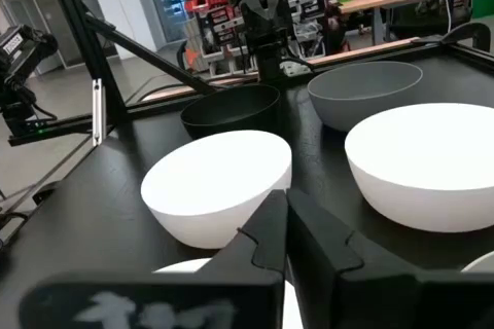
Input: my fingertips and the white bowl located at 448,159: how far apart in metres?
Output: 0.302
